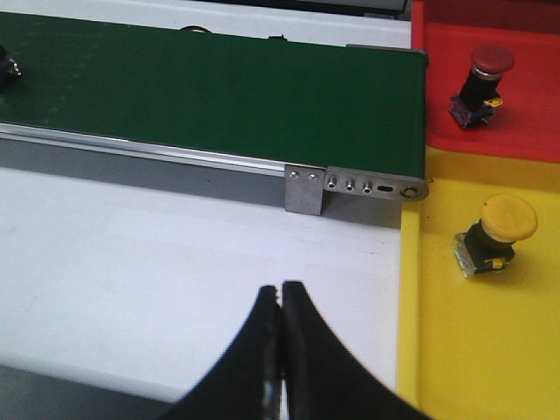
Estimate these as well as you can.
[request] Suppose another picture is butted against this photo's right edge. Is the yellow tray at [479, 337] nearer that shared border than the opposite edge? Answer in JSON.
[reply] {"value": "yes"}
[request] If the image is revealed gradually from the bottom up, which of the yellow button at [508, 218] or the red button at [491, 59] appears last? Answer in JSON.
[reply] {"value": "the red button"}
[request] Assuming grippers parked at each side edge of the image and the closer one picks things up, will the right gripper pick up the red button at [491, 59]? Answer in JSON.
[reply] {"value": "yes"}
